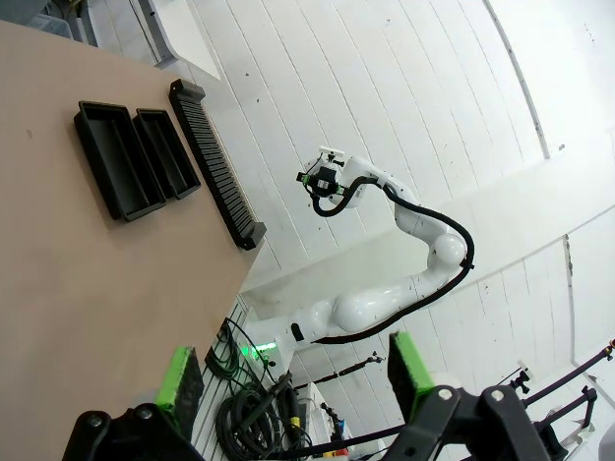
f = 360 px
Say the depth of point (476, 121). Answer in a sentence.
Answer: It's about 1.92 m away.
Is point (167, 19) or is point (249, 145) the farther one from the camera? Answer in a sentence.
Answer: Point (249, 145) lies farther out.
Point (87, 25) — depth? Tell me briefly.
Answer: About 1.93 m from the camera.
please estimate depth for point (309, 263)
Tell me briefly.
Answer: 2.17 m from the camera.
please estimate depth for point (392, 122)
Tell me briefly.
Answer: About 1.97 m.
the depth at point (459, 286)? Tell me briefly.
Answer: 2.18 m.
